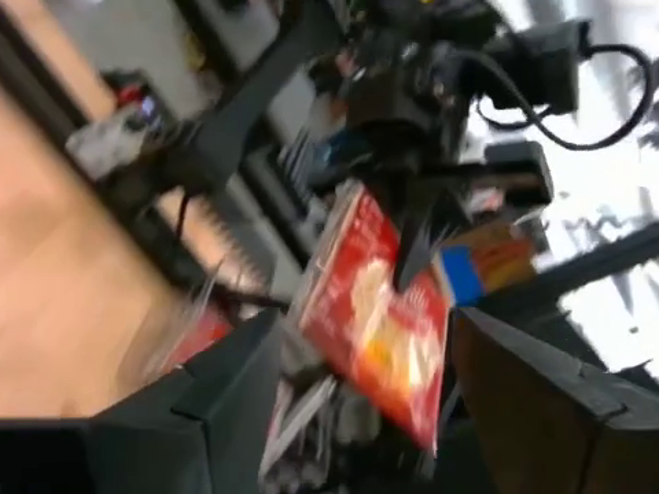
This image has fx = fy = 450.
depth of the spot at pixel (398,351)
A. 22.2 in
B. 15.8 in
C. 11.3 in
C

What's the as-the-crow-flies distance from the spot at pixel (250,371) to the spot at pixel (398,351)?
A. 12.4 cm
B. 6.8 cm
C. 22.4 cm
C

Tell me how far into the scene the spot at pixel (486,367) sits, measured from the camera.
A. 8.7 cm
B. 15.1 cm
A

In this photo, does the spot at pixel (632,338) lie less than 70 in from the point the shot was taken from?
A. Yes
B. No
B

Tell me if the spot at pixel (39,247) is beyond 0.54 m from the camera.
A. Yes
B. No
B

